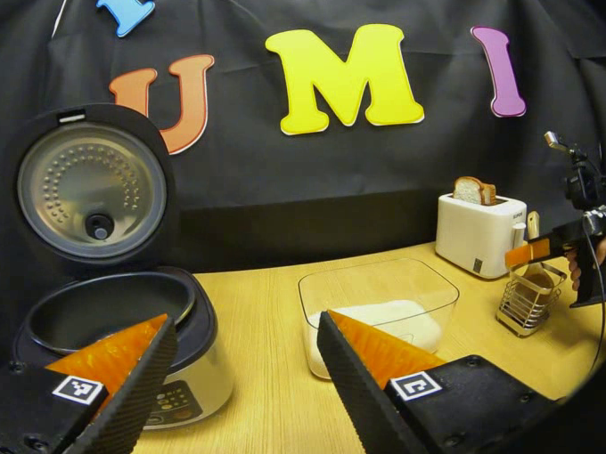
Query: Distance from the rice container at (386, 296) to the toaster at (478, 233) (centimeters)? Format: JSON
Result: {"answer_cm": 22}
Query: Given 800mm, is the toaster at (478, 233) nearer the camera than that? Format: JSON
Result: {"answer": true}
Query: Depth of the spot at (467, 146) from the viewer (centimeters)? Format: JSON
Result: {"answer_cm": 54}
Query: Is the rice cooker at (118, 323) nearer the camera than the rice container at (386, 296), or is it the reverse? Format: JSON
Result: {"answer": "rice cooker"}
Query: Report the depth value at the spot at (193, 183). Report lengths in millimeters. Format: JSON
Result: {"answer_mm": 582}
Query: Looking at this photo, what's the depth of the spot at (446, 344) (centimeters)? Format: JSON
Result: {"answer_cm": 31}
